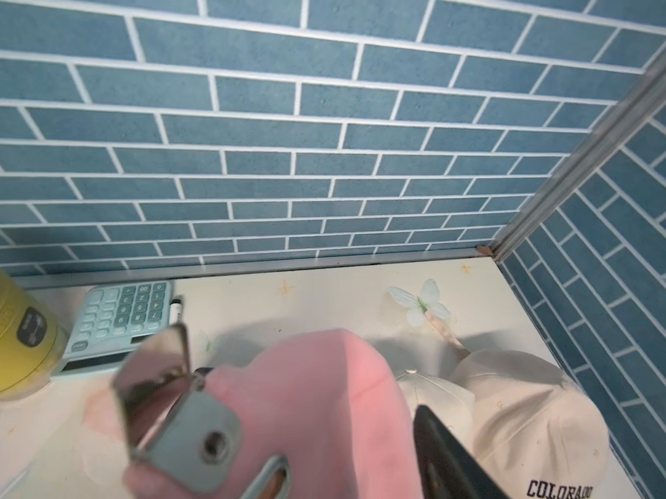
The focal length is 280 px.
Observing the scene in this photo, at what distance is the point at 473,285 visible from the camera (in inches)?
23.54

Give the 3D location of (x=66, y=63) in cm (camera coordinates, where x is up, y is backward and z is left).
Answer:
(16.4, -25.6, 25.3)

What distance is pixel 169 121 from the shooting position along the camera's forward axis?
12.43 inches

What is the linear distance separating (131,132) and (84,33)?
0.291 ft

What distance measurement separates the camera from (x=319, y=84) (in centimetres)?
32.8

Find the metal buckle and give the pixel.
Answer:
(190, 426)

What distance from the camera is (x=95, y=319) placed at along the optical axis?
384 millimetres

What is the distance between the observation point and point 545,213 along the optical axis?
58.2cm

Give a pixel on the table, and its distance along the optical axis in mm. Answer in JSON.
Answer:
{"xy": [325, 293], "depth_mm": 513}

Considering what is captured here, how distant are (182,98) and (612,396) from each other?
2.558 feet

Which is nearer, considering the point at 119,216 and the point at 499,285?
the point at 119,216

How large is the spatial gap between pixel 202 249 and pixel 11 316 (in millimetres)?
242

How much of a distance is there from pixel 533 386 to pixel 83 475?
556 millimetres

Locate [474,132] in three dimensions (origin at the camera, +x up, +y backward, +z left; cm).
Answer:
(15.9, -42.7, -20.4)

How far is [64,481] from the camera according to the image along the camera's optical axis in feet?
0.94

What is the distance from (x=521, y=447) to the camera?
36.0 centimetres

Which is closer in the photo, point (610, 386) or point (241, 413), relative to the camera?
point (241, 413)

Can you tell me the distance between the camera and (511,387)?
38.9 cm
